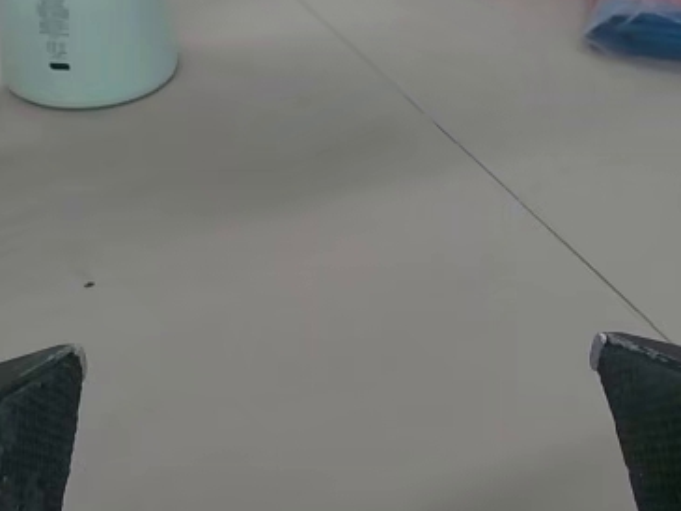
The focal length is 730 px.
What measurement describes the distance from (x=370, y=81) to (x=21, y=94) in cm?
16.2

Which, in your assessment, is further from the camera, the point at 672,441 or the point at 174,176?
the point at 174,176

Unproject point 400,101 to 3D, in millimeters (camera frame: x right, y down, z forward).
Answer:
(27, -71, 348)

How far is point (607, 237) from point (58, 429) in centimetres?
23.2

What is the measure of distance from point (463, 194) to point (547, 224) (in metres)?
0.03

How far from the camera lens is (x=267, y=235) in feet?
0.88

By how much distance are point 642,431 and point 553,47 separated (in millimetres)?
347

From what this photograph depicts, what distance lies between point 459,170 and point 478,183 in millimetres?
11

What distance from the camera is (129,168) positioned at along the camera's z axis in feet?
0.96

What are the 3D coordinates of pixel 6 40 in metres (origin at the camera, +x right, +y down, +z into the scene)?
(-0.144, -0.093, 0.311)

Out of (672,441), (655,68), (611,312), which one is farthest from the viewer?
(655,68)

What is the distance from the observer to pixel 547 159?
0.32 metres

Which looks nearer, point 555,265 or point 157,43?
point 555,265

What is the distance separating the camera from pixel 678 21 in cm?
37.6

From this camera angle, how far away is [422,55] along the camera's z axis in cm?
38.8

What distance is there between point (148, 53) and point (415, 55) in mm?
139

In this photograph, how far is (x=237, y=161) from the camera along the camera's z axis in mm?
302

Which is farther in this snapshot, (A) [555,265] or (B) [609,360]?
(A) [555,265]

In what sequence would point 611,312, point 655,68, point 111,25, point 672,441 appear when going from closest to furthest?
1. point 672,441
2. point 611,312
3. point 111,25
4. point 655,68

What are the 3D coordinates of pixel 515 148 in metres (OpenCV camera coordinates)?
(0.074, -0.045, 0.322)

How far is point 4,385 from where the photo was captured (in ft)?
0.24

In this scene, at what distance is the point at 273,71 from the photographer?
0.36m

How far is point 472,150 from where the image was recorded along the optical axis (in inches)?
12.57
